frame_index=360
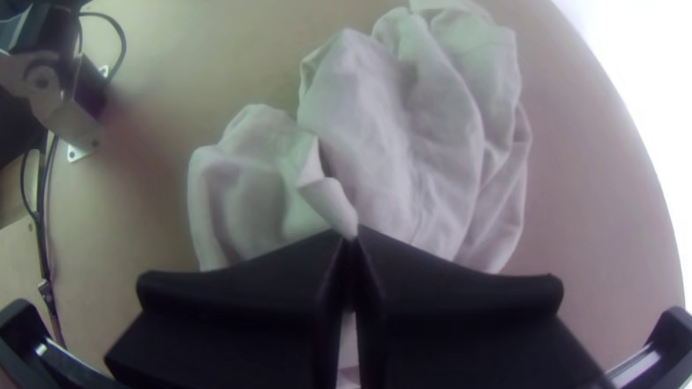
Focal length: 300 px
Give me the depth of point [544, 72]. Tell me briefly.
Roughly 279 millimetres from the viewpoint.
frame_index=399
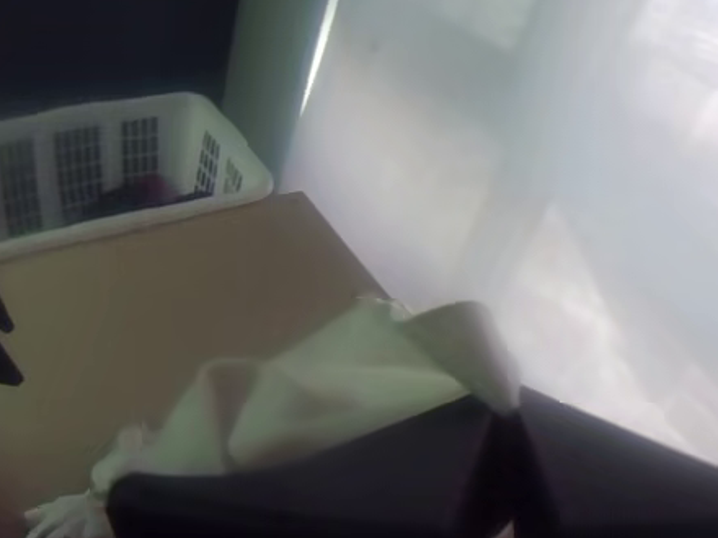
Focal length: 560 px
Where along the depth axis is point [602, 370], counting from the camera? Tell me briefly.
Approximately 728 millimetres.
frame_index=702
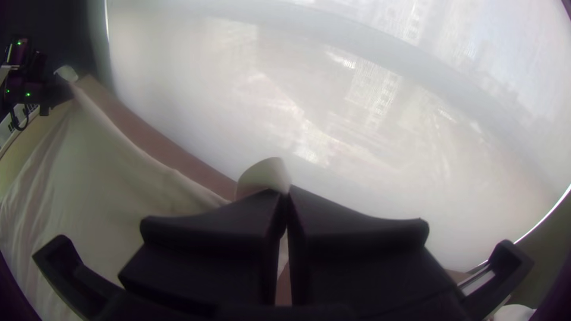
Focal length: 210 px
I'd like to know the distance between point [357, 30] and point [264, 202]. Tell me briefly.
316 millimetres
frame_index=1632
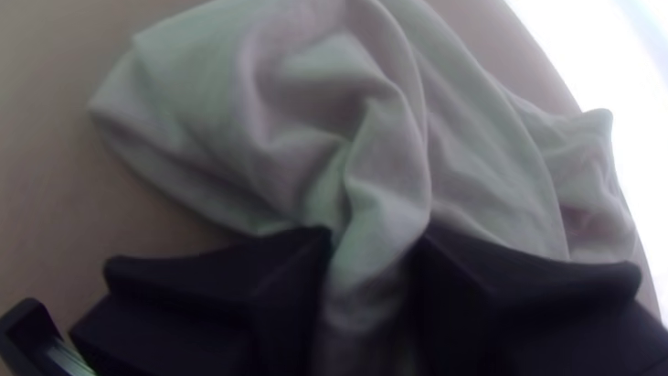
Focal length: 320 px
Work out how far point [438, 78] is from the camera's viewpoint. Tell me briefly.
About 119 millimetres.
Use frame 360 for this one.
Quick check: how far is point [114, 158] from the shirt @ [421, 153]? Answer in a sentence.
That's roughly 273 millimetres.
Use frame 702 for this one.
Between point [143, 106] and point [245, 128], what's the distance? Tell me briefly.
Best guess: 546 millimetres.
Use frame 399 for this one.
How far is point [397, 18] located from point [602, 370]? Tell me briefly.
Roughly 695 millimetres in a straight line.
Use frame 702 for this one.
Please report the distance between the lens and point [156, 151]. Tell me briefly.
Estimated at 265 millimetres.
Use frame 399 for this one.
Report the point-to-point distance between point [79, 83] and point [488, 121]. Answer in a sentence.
The distance is about 1263 millimetres.
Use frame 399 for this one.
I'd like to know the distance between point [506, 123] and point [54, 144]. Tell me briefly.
Best guess: 845 millimetres.
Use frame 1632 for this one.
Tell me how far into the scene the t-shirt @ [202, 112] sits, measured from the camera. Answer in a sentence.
I'd say 80 millimetres.
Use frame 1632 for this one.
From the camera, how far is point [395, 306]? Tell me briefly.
87 millimetres or so.
